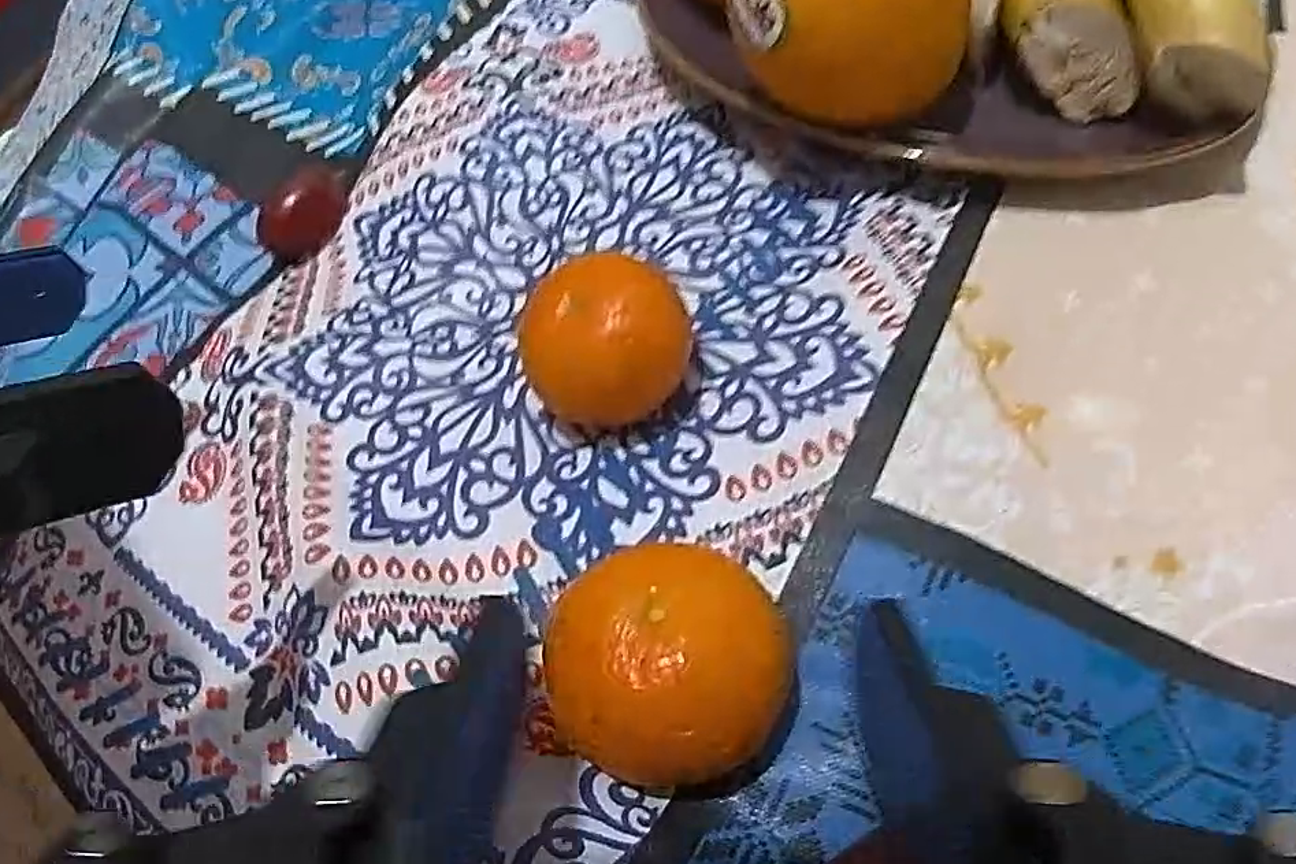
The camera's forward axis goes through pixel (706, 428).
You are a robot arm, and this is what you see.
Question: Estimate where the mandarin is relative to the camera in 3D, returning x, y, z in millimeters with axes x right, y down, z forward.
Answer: (-14, -14, 151)

